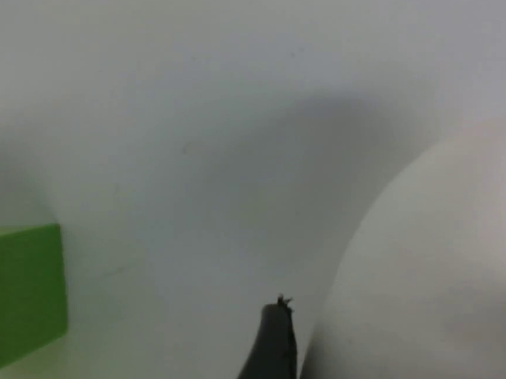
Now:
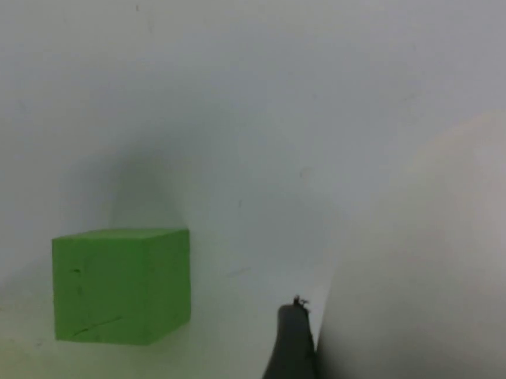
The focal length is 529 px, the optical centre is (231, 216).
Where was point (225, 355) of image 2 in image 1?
[111, 369]
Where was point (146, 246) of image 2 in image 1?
out of view
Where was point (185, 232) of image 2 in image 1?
[54, 227]
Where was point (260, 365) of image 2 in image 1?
[151, 377]
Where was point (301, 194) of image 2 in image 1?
[182, 174]
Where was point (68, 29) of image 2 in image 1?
out of view
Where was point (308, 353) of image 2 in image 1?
on the gripper
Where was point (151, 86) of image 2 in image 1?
out of view
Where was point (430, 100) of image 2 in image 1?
[319, 53]
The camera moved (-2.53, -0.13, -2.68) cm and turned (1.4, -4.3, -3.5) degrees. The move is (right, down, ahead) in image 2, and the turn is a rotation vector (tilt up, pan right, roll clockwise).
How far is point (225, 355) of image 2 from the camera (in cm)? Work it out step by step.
Match in image 1: (111, 369)
Lens distortion: small
Corrected for the turn = (111, 369) rotated by (-1.4, 4.3, 3.5) degrees = (142, 374)
Disparity in x = 142 − 225 = -83 px
Pixels from centre = 142 − 231 = -89 px
Depth = (focal length × move right − pixels from centre × move ahead) ÷ disparity = (529 × (-2.53) − (-89) × (-2.68)) ÷ (-83) = (-1338.37 − 238.52) ÷ (-83) = -1576.89 ÷ (-83) = 19.0 cm
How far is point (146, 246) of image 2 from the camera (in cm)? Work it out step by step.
Match in image 1: out of view, so can't triangulate
Estimated depth ≈ 16.3 cm
